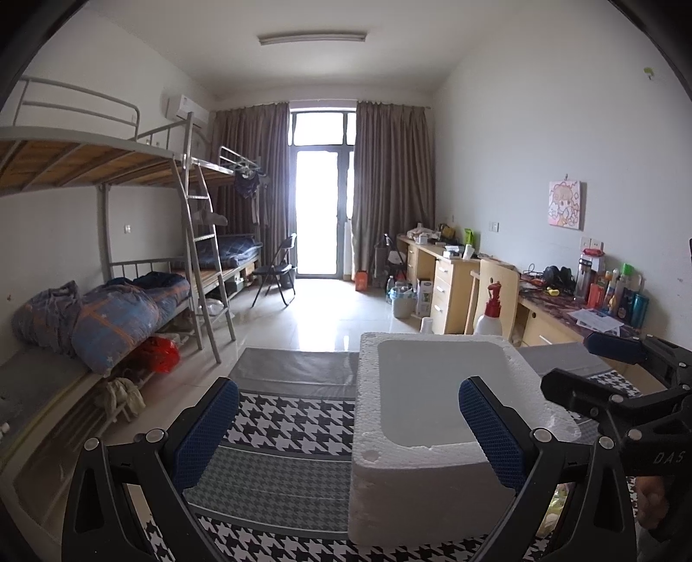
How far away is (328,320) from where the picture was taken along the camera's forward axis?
8.509ft

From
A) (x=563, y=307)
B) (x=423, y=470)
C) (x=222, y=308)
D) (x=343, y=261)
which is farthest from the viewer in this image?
(x=343, y=261)

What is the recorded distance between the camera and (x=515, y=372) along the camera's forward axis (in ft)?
0.717

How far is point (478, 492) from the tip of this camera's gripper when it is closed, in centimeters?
13.6

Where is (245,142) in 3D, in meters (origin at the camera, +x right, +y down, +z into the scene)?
(-1.504, -2.308, 3.178)

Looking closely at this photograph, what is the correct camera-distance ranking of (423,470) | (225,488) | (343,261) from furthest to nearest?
(343,261), (225,488), (423,470)

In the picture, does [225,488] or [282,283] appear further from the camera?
[282,283]

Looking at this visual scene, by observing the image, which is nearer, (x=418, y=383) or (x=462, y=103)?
(x=418, y=383)

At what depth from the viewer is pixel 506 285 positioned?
1.086 m

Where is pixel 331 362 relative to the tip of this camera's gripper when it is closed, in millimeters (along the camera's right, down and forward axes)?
(-33, 89, 395)

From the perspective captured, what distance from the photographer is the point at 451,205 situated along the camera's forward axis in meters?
2.978

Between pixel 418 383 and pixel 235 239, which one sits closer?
pixel 418 383

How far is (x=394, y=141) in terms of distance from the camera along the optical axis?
3284 millimetres

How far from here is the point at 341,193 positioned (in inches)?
143.97

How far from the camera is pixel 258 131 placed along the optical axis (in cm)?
313.3

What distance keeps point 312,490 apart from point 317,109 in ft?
13.943

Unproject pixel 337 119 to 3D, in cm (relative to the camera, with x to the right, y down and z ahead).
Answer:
(-15.9, -272.2, 331.1)

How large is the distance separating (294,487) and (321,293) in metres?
3.144

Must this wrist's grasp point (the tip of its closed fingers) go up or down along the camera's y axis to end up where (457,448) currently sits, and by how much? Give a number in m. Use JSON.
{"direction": "down", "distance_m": 0.055}

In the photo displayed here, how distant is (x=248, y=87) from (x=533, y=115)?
3744mm

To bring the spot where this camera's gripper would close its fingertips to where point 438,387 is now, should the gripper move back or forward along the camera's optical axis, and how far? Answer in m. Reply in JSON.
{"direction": "forward", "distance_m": 0.155}

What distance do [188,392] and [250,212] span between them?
2.741 metres

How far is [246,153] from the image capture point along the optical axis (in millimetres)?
3231

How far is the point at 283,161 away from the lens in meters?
3.303

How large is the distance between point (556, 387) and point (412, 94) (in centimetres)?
439.2

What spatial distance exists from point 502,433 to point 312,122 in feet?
14.037

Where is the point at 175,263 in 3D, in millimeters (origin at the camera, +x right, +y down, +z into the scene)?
(-1779, -392, 2310)
